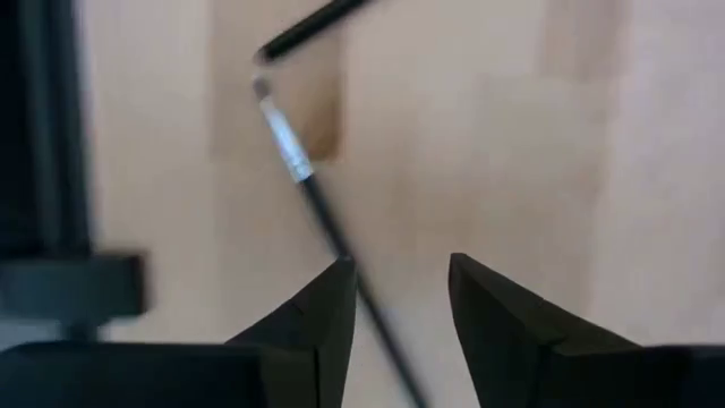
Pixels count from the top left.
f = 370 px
1. How far from the camera would you say the stick at (x=323, y=221) is? Answer in centimeters. Round it.
14 cm.
2. Based on this photo, what's the distance between pixel (x=662, y=329) and the stick at (x=323, y=221)? Answer in centimeters. Round it.
14 cm.
3. Between pixel (x=663, y=312) and pixel (x=449, y=78), how far is it? Answer in centimeters. Round it.
12 cm.
4. Checking: how far is pixel (x=360, y=240) from my camera right now? Answer in centimeters. Round it.
14 cm.
5. How much distance separates the camera from pixel (x=68, y=67)? Answer in centimeters. Round it.
13 cm.
6. How far is pixel (x=663, y=312) from where the picture was taken? Answer in centimeters. Round it.
14 cm.
7. What is the Euclidean distance between pixel (x=45, y=146) and pixel (x=68, y=67)? Answer in centimeters. Round it.
3 cm.
8. What's the straight distance from pixel (x=300, y=186) over to pixel (x=360, y=240)? Answer in centimeters. Round it.
3 cm.
